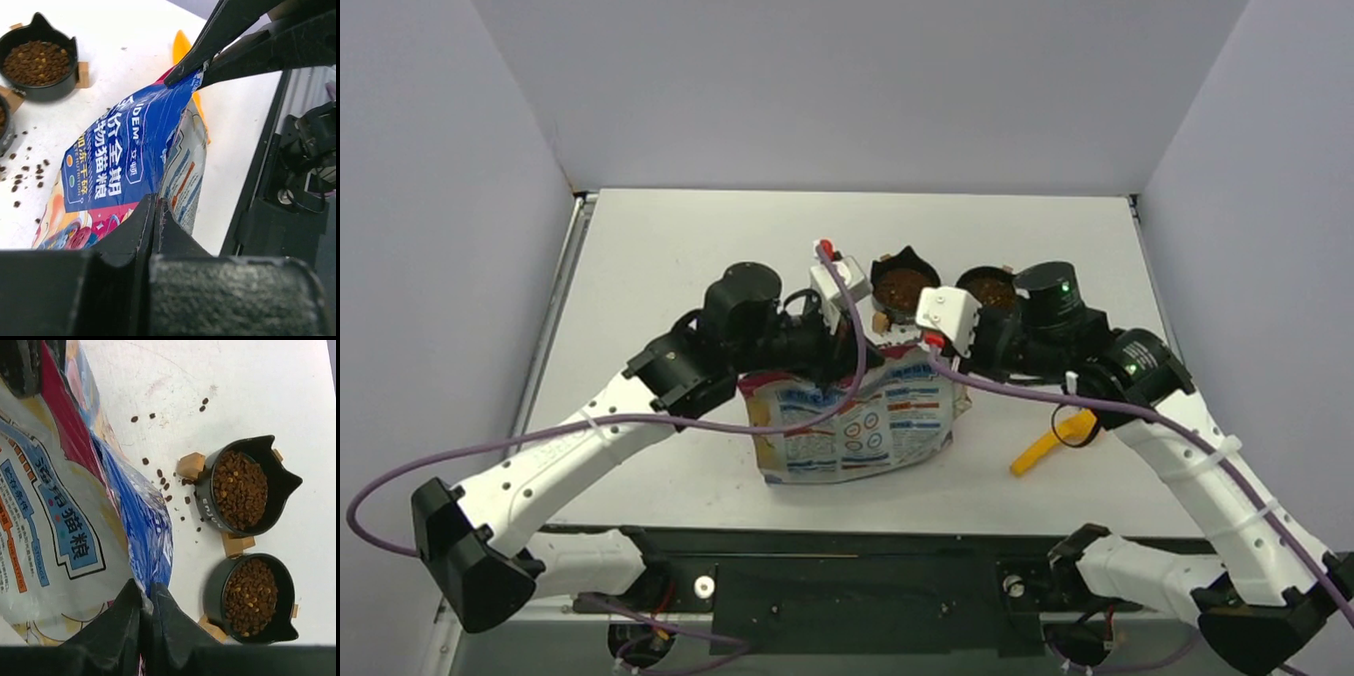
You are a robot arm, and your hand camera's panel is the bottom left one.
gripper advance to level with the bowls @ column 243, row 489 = 10 inches
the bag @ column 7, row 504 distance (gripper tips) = 4 inches
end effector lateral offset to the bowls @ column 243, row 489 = 5 inches to the right
